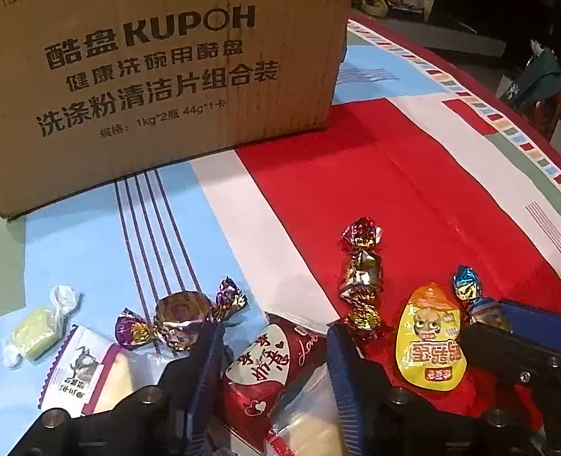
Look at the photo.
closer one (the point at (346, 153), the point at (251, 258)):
The point at (251, 258).
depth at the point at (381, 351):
5.3 inches.
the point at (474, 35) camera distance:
89.8 inches.
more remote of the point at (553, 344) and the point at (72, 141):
The point at (72, 141).
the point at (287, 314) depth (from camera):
5.6 inches.
